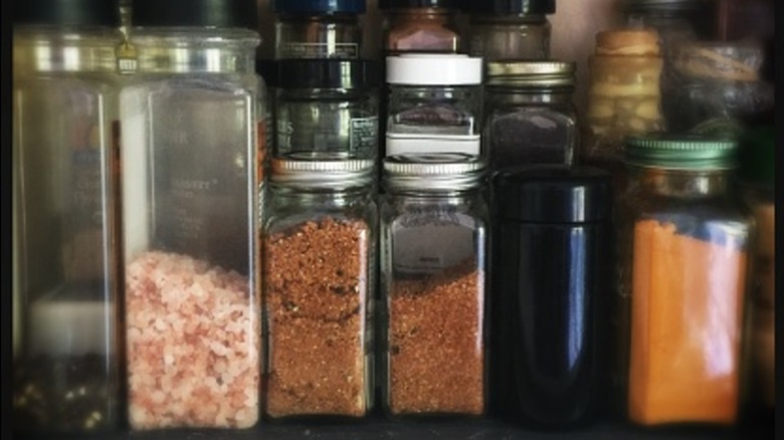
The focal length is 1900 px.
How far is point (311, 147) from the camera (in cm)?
81.8
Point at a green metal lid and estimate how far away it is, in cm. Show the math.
Position in the image: (681, 152)
Edge pixels: (626, 149), (737, 154)
Span in the image = √((737 − 626)² + (154 − 149)²) = 111 px
Actual span ≈ 4.5 cm
Distance = focal length × actual span / span in the image = 1900 × 4.5 / 111 = 77.0 cm
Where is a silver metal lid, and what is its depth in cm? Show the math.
Position in the image: (433, 172)
Edge pixels: (384, 174), (484, 171)
Span in the image = √((484 − 384)² + (174 − 171)²) = 100 px
Actual span ≈ 4.1 cm
Distance = focal length × actual span / span in the image = 1900 × 4.1 / 100 = 77.9 cm
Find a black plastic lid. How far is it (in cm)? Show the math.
Position in the image: (553, 194)
Edge pixels: (493, 193), (611, 195)
Span in the image = √((611 − 493)² + (195 − 193)²) = 118 px
Actual span ≈ 4.8 cm
Distance = focal length × actual span / span in the image = 1900 × 4.8 / 118 = 77.3 cm
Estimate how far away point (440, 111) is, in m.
0.826
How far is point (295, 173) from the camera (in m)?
0.779
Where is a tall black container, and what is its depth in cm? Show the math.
Position in the image: (551, 294)
Edge pixels: (549, 423), (553, 166)
Span in the image = √((553 − 549)² + (423 − 166)²) = 257 px
Actual span ≈ 10.4 cm
Distance = focal length × actual span / span in the image = 1900 × 10.4 / 257 = 76.9 cm
